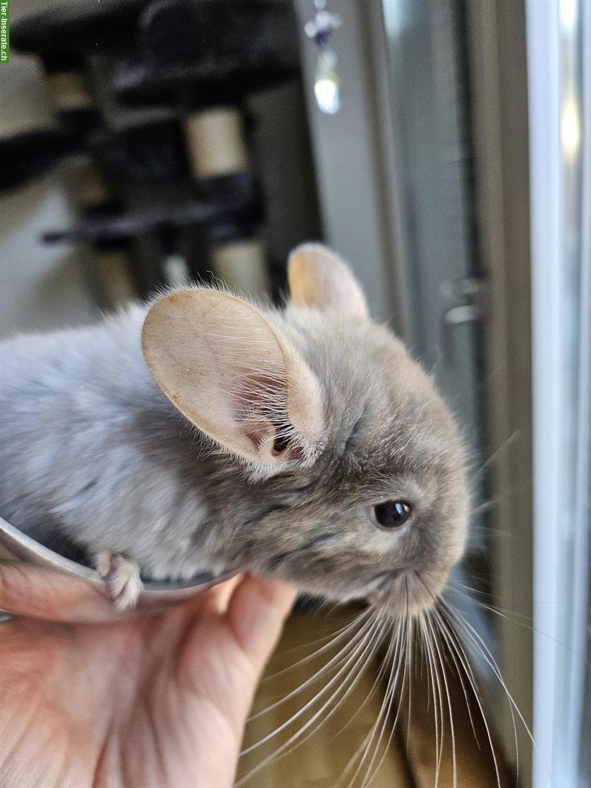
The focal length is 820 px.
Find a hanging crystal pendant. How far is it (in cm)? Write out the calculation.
Location: (327, 82)
Opposite edges: (326, 47), (328, 114)
Size in pixels = sqrt((328 - 326)^2 + (114 - 47)^2) = 67 px
Real size ≈ 4.5 cm
Distance = focal length * real size / size in pixels = 820 * 4.5 / 67 = 55.1 cm
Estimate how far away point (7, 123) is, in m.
0.346
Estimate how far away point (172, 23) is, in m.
0.373
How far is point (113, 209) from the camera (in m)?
0.426
